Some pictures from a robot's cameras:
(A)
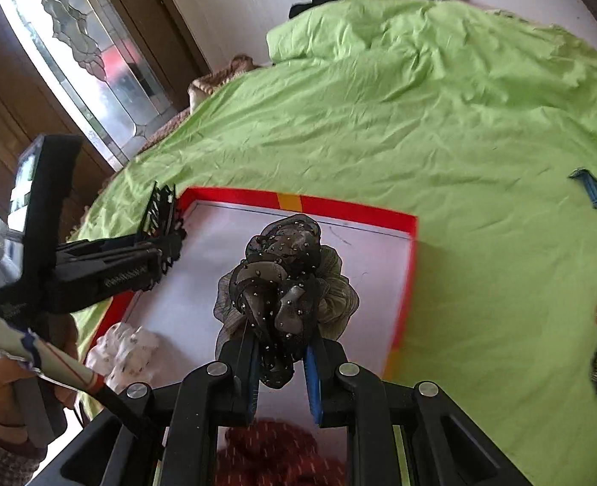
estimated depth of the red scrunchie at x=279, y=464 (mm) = 112
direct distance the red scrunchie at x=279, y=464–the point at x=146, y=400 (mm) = 106
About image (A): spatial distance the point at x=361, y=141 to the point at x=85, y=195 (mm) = 914
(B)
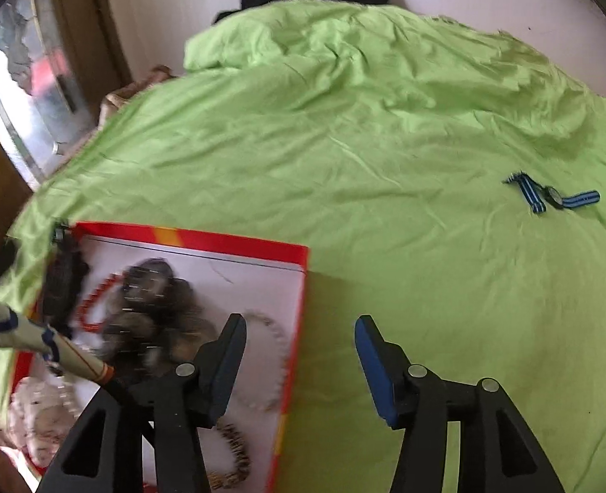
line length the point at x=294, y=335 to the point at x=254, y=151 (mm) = 227
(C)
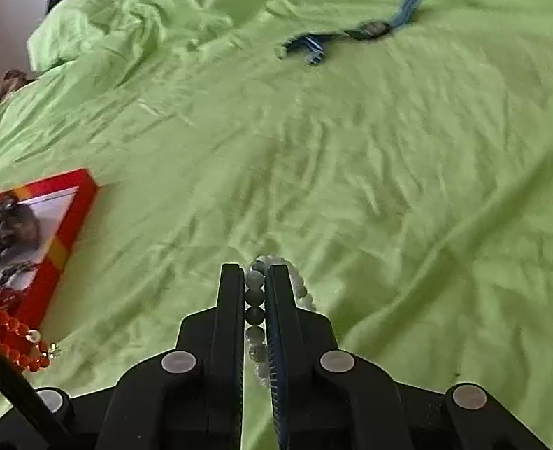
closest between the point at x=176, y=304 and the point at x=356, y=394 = point at x=356, y=394
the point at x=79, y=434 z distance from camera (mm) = 65
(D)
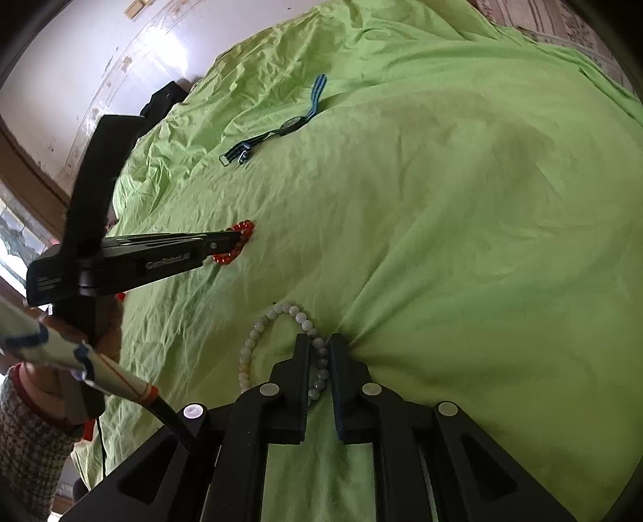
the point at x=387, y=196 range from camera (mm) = 142
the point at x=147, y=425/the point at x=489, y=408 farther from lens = point at x=147, y=425
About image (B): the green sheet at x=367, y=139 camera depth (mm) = 302
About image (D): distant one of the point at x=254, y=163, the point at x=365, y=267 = point at x=254, y=163
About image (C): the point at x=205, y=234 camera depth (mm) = 363
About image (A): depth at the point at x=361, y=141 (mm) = 320
